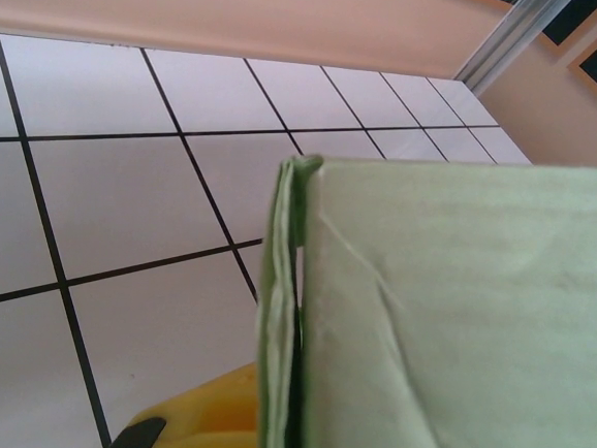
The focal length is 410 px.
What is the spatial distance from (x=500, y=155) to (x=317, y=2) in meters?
0.309

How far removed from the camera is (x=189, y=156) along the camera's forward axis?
0.294 m

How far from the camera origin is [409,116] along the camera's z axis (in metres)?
0.488

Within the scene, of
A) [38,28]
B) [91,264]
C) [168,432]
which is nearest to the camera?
[168,432]

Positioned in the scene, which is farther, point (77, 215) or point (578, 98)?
point (578, 98)

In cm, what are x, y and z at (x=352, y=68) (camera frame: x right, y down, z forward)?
(6.9, -19.8, 52.0)

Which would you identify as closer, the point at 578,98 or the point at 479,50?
the point at 578,98

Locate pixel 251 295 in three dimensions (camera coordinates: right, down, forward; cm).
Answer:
(-2.9, 4.4, 25.2)

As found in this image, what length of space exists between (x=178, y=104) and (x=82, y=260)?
15.4cm

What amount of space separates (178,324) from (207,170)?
0.388 feet

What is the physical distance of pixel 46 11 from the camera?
309 mm

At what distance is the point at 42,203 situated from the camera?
8.85 inches

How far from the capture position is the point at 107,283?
0.216 m

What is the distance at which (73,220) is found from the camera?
22.7 centimetres

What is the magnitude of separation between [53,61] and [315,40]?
0.915 ft

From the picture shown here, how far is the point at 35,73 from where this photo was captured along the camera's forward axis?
273 millimetres

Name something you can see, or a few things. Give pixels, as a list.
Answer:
- card (452, 318)

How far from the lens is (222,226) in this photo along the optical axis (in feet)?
0.891
